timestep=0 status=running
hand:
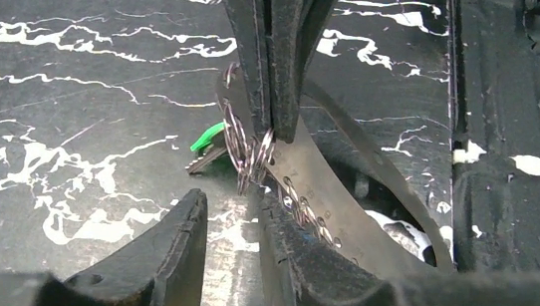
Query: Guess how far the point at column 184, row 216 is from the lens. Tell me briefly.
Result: 11.3 cm, roughly.
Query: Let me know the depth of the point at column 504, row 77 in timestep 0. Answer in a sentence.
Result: It's about 27.3 cm away.
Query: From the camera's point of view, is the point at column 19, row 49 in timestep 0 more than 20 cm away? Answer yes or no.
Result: yes
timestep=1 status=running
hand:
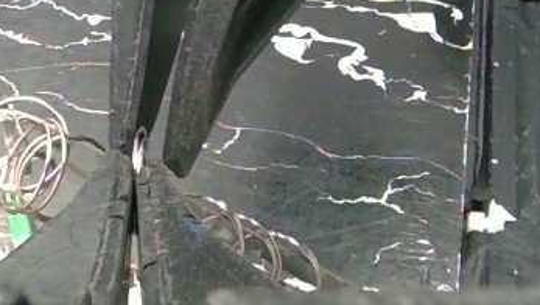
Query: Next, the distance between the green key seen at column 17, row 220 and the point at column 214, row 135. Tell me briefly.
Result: Just about 8.8 cm.
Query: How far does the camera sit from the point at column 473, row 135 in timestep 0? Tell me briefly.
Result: About 25.3 cm from the camera.
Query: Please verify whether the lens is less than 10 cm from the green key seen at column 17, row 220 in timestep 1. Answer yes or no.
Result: no
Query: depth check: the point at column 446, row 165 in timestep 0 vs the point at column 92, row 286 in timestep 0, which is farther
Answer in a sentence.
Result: The point at column 446, row 165 in timestep 0 sits farther back.
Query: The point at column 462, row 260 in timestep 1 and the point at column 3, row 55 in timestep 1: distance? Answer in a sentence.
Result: My estimate is 21.7 cm.
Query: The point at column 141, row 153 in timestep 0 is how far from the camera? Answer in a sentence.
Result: The camera is 25.2 cm from the point at column 141, row 153 in timestep 0.
